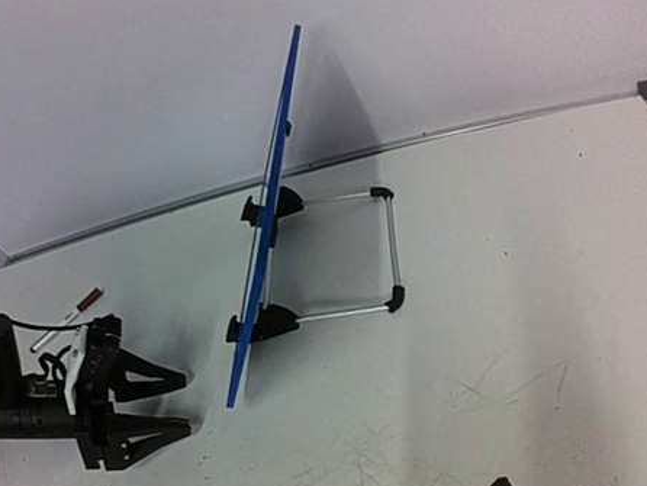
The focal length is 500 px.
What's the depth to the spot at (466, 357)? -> I'd say 38.3 centimeters.
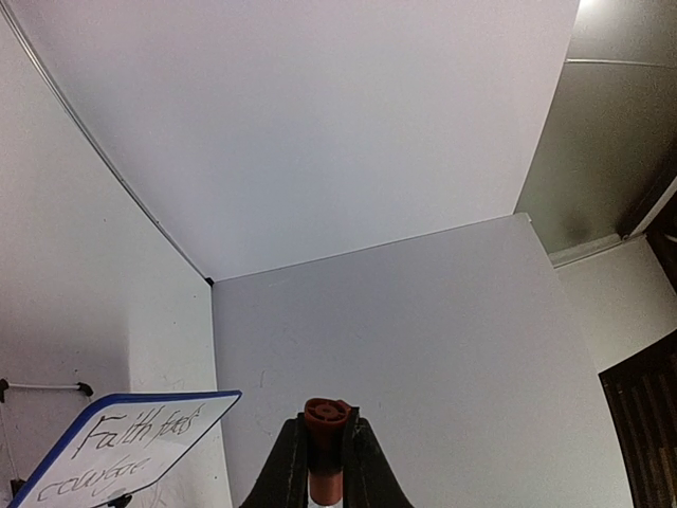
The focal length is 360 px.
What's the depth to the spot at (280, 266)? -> I'd say 102.1 centimeters.
